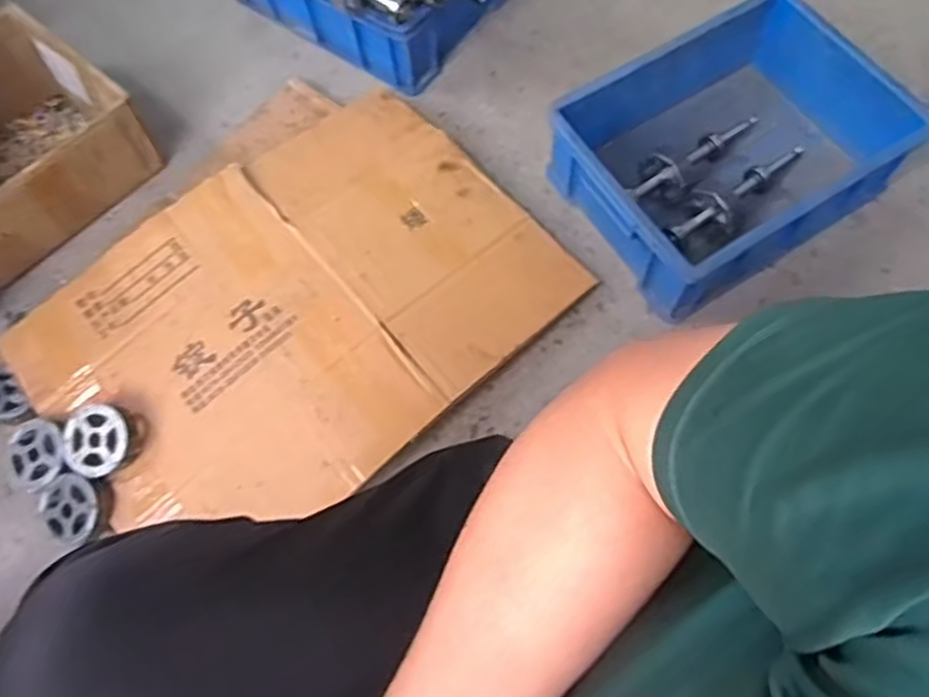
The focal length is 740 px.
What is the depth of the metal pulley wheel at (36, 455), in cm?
85.3
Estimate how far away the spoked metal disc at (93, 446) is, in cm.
83.6
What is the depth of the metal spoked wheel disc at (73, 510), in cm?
82.2
